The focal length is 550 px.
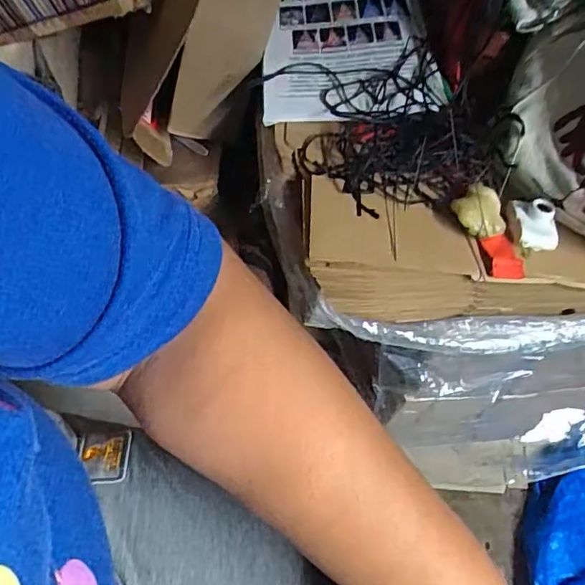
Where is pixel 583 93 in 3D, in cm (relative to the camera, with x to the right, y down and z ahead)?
(20.3, -13.8, 38.2)

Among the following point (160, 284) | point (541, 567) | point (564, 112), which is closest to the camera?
point (160, 284)

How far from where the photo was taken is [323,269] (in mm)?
401

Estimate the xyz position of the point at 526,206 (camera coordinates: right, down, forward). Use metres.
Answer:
(0.177, -0.065, 0.416)

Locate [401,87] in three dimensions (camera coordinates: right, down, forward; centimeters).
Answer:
(9.2, -17.4, 46.5)

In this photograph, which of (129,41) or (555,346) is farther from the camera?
(129,41)

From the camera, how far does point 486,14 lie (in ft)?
1.44

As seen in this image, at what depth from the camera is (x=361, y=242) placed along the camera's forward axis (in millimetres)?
408

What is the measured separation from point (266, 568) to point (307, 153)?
0.984ft

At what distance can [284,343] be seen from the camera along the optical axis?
229 millimetres

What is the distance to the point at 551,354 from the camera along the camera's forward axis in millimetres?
423

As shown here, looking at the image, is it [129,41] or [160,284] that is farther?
[129,41]

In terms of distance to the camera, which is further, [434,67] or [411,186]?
[434,67]

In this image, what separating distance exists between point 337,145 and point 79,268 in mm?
309

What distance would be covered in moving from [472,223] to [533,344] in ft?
0.34

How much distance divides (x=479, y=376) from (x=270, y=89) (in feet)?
0.98

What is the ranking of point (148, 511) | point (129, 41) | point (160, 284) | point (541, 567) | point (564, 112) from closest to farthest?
point (160, 284), point (148, 511), point (564, 112), point (129, 41), point (541, 567)

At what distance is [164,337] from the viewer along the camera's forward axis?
0.22m

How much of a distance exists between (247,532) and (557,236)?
0.30 metres

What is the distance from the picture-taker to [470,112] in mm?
443

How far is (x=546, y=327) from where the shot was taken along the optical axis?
0.41 meters

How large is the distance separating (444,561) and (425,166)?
0.982ft

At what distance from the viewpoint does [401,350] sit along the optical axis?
0.42 metres
